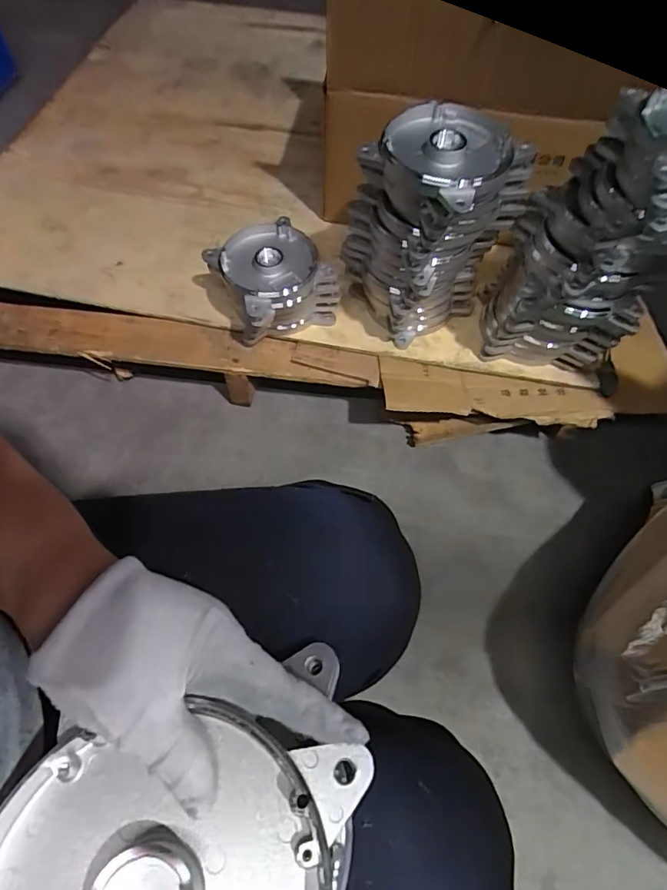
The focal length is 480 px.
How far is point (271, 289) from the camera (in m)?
0.647
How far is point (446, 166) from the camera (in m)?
0.498
